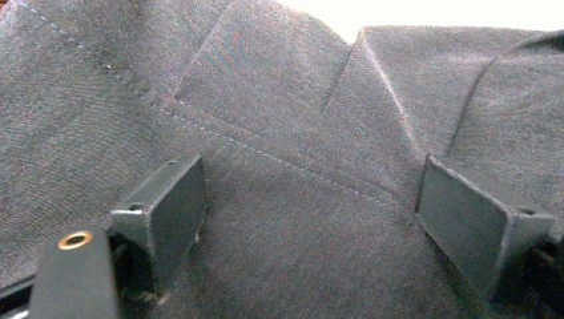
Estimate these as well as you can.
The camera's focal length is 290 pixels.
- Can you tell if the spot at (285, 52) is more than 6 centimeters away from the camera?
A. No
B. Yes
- B
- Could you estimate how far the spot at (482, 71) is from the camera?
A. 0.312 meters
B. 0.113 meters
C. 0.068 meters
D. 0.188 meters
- B
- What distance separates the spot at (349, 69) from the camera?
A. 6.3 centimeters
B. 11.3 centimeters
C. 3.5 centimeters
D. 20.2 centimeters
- B
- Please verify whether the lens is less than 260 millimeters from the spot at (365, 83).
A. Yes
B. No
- A
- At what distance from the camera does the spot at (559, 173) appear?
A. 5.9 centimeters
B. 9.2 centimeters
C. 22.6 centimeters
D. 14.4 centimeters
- B
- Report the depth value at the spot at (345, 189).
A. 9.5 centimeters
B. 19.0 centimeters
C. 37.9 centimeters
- A
